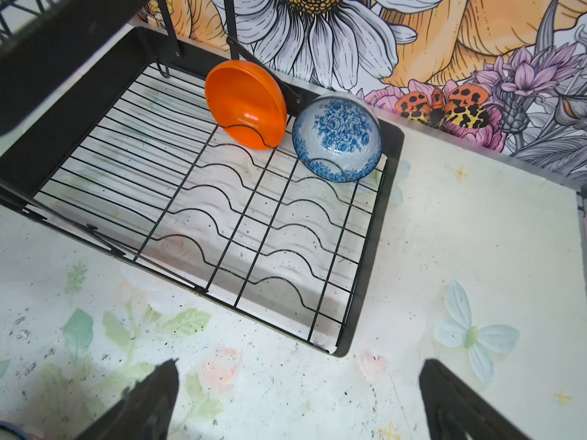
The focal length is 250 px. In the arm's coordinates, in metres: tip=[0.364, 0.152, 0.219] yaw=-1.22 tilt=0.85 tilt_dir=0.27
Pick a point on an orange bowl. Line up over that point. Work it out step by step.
Orange bowl: at (242, 90)
Spot straight below the gripper: (282, 349)
Error right in the picture ≈ -0.060 m
Error up in the picture ≈ 0.292 m
Picture right, in the arm's axes = (cos(yaw), sin(yaw)) = (cos(-1.22), sin(-1.22)) = (0.344, -0.939)
Picture up, in the arm's axes = (-sin(yaw), cos(yaw)) = (0.939, 0.344)
Move = error right * picture right + error up * picture up = -0.060 * (0.344, -0.939) + 0.292 * (0.939, 0.344) = (0.254, 0.157) m
Target = tip + move = (0.364, 0.152) + (0.254, 0.157) = (0.618, 0.309) m
Distance to move = sqrt(0.254^2 + 0.157^2) = 0.299 m
Lined up before the move (within 0.02 m)? 0.299 >= 0.02, so no
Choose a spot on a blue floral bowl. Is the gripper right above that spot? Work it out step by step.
Blue floral bowl: at (335, 127)
Spot straight below the gripper: (282, 349)
Error right in the picture ≈ 0.068 m
Error up in the picture ≈ 0.270 m
Picture right, in the arm's axes = (cos(yaw), sin(yaw)) = (cos(-1.22), sin(-1.22)) = (0.344, -0.939)
Picture up, in the arm's axes = (-sin(yaw), cos(yaw)) = (0.939, 0.344)
Move = error right * picture right + error up * picture up = 0.068 * (0.344, -0.939) + 0.270 * (0.939, 0.344) = (0.277, 0.029) m
Target = tip + move = (0.364, 0.152) + (0.277, 0.029) = (0.641, 0.181) m
Distance to move = sqrt(0.277^2 + 0.029^2) = 0.279 m
Lined up (within 0.02 m)? 0.279 >= 0.02, so no
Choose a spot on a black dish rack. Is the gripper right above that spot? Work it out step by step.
Black dish rack: at (218, 214)
Spot straight below the gripper: (282, 349)
Error right in the picture ≈ -0.090 m
Error up in the picture ≈ 0.156 m
Picture right, in the arm's axes = (cos(yaw), sin(yaw)) = (cos(-1.22), sin(-1.22)) = (0.344, -0.939)
Picture up, in the arm's axes = (-sin(yaw), cos(yaw)) = (0.939, 0.344)
Move = error right * picture right + error up * picture up = -0.090 * (0.344, -0.939) + 0.156 * (0.939, 0.344) = (0.116, 0.138) m
Target = tip + move = (0.364, 0.152) + (0.116, 0.138) = (0.480, 0.290) m
Distance to move = sqrt(0.116^2 + 0.138^2) = 0.180 m
Lined up (within 0.02 m)? 0.180 >= 0.02, so no
